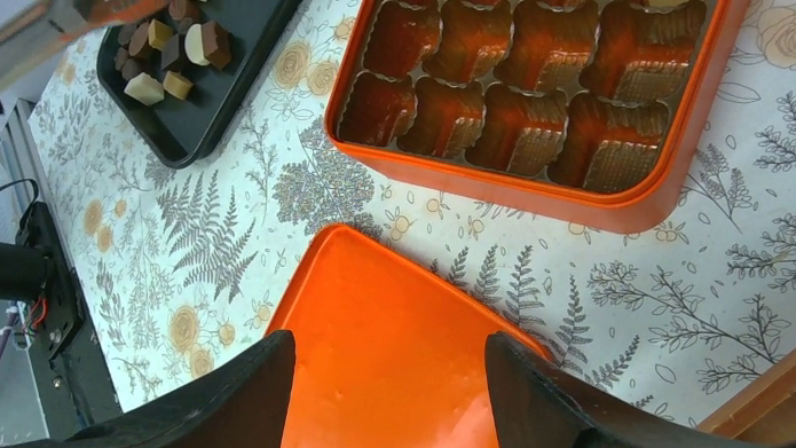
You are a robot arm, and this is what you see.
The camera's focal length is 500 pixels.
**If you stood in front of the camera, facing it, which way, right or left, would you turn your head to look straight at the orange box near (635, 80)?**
Left.

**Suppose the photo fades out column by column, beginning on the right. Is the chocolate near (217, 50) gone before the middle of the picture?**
No.

